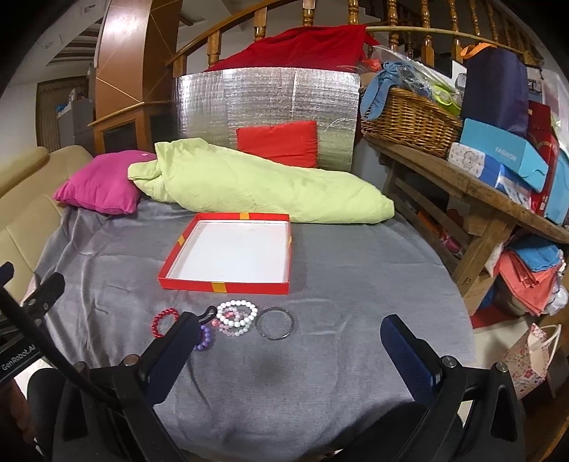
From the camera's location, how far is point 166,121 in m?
0.932

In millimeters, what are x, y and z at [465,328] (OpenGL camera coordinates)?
(387, -169, -337)

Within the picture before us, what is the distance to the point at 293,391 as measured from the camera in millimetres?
261

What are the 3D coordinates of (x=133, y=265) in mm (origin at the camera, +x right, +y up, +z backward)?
(-380, -37, -441)

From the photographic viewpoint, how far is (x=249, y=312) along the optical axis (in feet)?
1.195

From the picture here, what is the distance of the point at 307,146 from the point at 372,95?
1.497ft

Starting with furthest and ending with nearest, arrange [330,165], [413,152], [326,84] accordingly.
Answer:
[330,165], [326,84], [413,152]

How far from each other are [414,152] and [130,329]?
869 mm

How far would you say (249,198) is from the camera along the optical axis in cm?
59.4

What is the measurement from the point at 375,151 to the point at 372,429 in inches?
49.08

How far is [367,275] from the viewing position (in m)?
0.453

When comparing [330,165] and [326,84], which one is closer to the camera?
[326,84]

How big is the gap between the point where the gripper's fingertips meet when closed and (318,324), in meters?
0.240

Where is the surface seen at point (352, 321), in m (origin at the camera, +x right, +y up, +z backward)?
(0.111, -0.123, -0.353)

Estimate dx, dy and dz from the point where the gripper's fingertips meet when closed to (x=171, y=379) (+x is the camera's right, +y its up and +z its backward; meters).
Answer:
(-0.051, -0.019, 0.057)

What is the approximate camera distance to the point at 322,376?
278mm

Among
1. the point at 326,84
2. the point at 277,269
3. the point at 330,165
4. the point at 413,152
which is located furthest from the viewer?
the point at 330,165

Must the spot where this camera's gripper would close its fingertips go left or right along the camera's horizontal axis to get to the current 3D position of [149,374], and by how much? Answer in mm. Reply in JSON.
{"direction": "left", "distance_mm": 52}

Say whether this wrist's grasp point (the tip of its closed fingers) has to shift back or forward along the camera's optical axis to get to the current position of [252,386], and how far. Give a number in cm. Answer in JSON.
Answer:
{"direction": "forward", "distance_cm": 13.3}

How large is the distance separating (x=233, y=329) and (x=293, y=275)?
168 millimetres

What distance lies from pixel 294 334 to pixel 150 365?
0.960ft

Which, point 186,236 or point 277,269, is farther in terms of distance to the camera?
point 186,236

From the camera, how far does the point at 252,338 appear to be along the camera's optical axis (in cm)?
32.4

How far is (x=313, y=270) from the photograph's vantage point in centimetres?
46.0

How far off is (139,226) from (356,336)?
0.702 meters

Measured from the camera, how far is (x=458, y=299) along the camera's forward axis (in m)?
0.406
